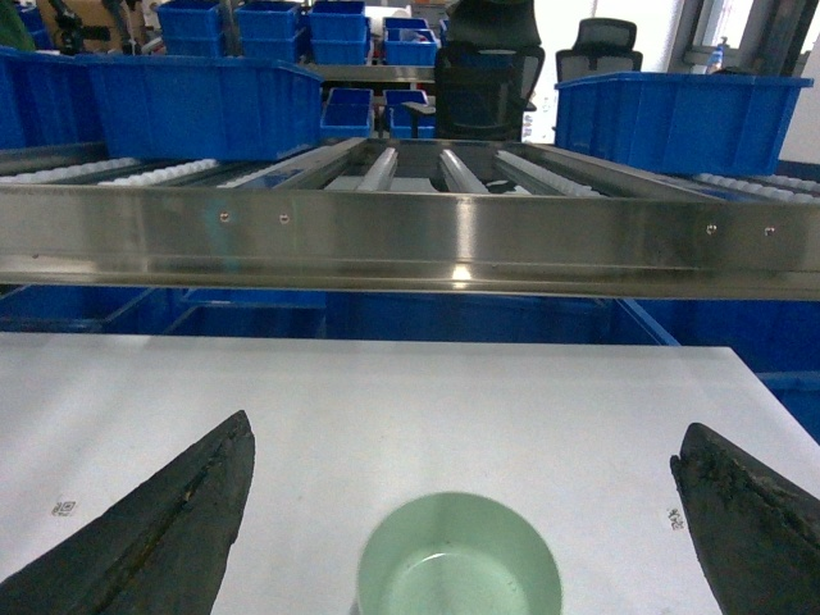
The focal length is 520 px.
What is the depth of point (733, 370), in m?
0.579
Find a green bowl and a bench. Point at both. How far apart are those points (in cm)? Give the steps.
Green bowl: at (458, 574), depth ≈ 34.4 cm
Bench: at (383, 399), depth ≈ 51.3 cm
Gap in the image plane ≈ 11.0 cm
Depth gap = 51.3 - 34.4 = 16.9 cm
Total distance = √(gap in the image plane² + depth gap²) = √(11.0² + 16.9²) = 20.2 cm
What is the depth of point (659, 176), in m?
0.924
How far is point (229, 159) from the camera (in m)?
0.988
